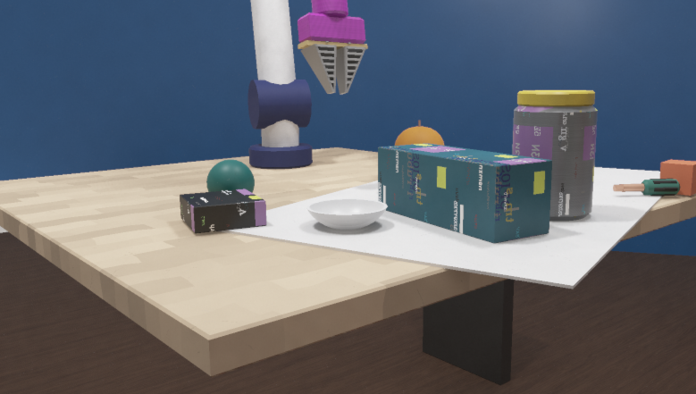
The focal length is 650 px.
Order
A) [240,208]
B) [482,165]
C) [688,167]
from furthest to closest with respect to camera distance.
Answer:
[688,167] > [240,208] > [482,165]

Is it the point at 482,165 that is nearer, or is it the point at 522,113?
the point at 482,165

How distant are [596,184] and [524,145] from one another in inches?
10.70

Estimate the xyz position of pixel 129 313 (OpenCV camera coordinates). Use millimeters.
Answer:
(-166, 88, 497)

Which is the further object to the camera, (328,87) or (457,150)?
(328,87)

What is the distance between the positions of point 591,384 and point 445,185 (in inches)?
74.43

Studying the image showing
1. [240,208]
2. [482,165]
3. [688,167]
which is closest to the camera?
[482,165]

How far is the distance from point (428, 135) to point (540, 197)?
38.9 centimetres

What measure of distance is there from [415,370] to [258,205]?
1.86 metres

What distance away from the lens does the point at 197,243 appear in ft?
2.03

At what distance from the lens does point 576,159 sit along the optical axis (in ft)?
2.16

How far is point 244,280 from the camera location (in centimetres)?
50.2

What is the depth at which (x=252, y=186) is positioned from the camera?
779 mm

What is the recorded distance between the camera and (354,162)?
1179mm

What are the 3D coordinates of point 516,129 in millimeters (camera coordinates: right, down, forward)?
(178, -72, 687)

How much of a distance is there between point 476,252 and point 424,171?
13.4cm

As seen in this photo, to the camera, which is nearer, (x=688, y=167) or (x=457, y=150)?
(x=457, y=150)

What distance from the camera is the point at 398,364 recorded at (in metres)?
2.43

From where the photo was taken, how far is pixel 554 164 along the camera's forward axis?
0.66 metres

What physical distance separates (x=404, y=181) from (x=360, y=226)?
86mm

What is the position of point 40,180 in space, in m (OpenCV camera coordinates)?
(-0.472, -0.025, 1.011)

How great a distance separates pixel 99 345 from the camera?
2.65 metres

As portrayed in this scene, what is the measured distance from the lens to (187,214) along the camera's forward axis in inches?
26.61
